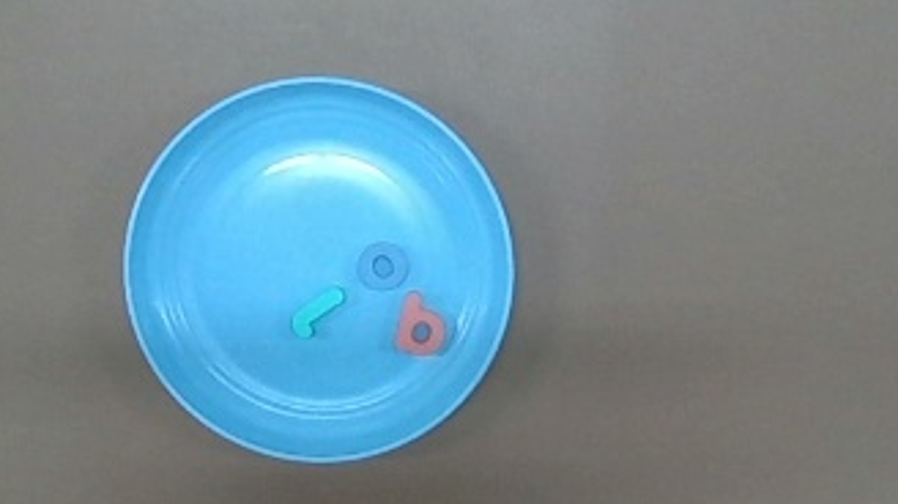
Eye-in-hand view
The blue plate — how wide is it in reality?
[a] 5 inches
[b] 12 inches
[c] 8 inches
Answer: [c]
